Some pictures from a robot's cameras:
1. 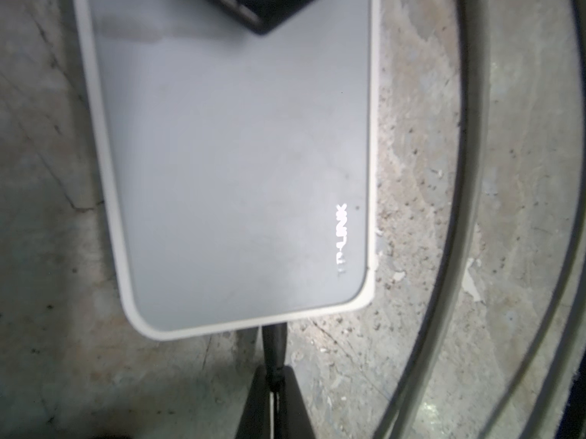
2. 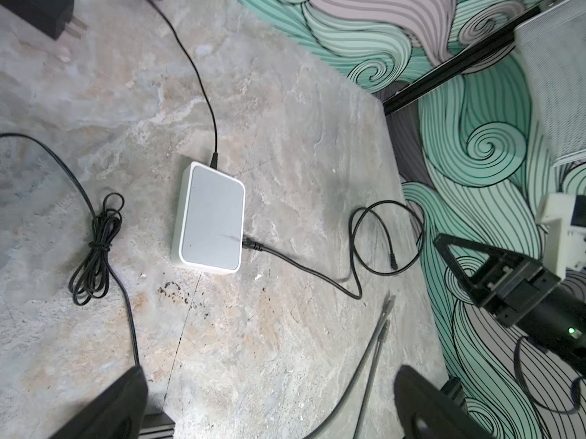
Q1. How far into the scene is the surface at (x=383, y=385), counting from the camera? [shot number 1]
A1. About 11.5 cm

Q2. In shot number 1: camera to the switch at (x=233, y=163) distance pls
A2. About 7.1 cm

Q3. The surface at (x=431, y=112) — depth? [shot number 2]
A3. About 77.2 cm

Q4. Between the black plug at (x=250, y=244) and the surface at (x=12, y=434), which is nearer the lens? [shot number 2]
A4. The surface at (x=12, y=434)

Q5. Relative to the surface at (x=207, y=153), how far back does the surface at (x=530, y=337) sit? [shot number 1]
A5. About 6.7 cm

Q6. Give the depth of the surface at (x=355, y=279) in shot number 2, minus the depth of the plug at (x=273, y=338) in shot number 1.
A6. 38.2 cm

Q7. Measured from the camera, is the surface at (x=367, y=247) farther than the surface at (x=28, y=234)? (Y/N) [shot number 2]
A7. Y

